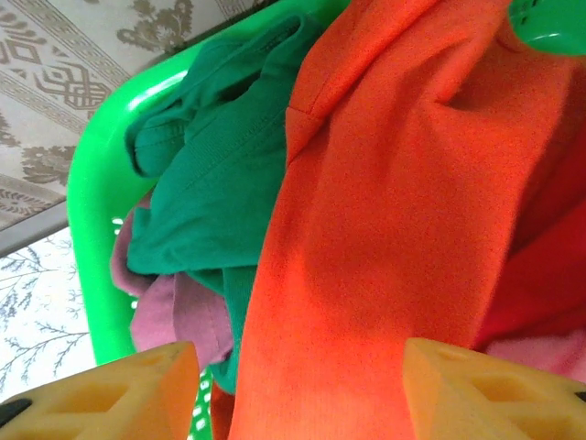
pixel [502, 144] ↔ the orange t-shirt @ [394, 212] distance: 38 mm
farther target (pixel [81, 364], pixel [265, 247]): pixel [81, 364]
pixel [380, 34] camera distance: 124 mm
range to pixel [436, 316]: 107 mm
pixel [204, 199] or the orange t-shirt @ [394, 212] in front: the orange t-shirt @ [394, 212]
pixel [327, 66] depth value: 137 mm
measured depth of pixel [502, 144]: 109 mm
